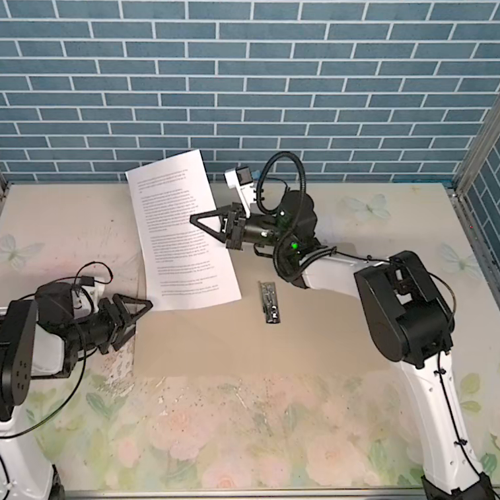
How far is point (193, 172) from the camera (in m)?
0.898
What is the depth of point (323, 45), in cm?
98.8
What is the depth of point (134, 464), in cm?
81.8
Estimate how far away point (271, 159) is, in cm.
83.6
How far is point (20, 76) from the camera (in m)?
1.040
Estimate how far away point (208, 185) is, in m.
0.898
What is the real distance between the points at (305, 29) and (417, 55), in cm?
24.8
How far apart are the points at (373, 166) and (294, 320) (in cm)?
50.2
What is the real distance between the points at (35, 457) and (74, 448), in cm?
21.7
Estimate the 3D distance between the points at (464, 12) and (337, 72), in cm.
25.6
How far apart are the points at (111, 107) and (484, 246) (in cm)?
95.4
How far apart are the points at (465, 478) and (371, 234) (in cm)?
59.2
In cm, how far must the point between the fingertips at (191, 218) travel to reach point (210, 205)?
4.3
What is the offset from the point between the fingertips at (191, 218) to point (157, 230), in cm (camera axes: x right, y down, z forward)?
-7.0, 2.4, 5.0
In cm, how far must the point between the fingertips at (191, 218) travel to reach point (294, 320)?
29.9
